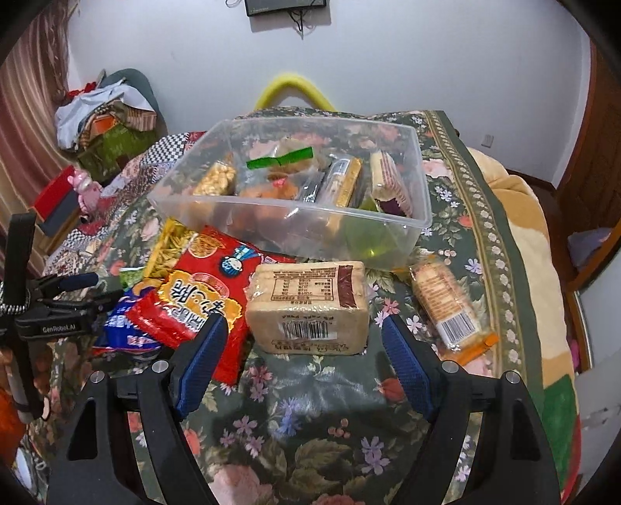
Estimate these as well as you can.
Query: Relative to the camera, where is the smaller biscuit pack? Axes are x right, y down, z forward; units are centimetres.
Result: 10.1, 3.4, 14.5
